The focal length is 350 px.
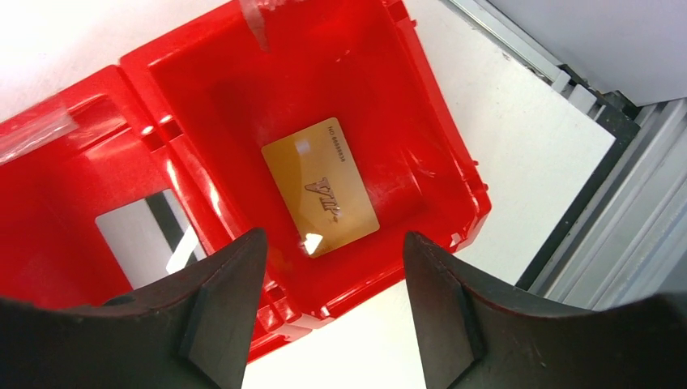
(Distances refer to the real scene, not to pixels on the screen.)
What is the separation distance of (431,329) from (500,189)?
7.51 inches

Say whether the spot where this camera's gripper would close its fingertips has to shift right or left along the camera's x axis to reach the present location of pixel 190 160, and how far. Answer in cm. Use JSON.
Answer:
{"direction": "left", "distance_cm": 6.2}

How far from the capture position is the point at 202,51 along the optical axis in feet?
0.497

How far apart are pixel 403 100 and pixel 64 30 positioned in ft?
0.672

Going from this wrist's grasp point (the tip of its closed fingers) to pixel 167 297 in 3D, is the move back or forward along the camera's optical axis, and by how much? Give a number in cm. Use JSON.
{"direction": "back", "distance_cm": 7.4}

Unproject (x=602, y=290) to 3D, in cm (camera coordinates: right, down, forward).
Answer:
(22.2, 8.2, 29.5)

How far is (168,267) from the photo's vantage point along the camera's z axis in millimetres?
236

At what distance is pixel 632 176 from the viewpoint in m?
0.278

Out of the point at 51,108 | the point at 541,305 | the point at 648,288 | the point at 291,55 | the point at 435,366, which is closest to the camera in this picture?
the point at 541,305

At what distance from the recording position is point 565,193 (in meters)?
0.272

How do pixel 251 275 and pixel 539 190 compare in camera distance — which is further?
pixel 539 190

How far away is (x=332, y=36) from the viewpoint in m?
0.223

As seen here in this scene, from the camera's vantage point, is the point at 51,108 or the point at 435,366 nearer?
the point at 435,366

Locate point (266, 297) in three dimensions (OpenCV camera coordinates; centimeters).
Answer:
(-3.6, 5.0, 17.0)

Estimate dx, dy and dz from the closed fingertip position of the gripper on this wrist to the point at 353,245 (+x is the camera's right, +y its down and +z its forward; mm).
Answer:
(12, 18, 101)

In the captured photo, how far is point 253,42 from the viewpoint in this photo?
179 millimetres

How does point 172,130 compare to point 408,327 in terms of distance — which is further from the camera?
point 408,327

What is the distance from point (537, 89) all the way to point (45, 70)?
323 millimetres

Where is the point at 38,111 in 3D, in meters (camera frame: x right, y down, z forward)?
(-0.122, -0.033, 0.140)

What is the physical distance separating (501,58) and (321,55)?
0.414ft

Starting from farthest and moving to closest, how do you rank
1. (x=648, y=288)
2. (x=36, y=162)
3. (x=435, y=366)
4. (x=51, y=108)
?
(x=648, y=288) > (x=36, y=162) > (x=51, y=108) > (x=435, y=366)

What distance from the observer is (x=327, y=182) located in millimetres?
240

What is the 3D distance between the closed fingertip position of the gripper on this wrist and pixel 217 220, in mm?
54

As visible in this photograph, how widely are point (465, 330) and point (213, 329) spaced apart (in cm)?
5.9

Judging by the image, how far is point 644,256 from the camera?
29.3 centimetres

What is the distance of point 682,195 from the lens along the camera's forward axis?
0.286m

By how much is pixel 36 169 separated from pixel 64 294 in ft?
0.235
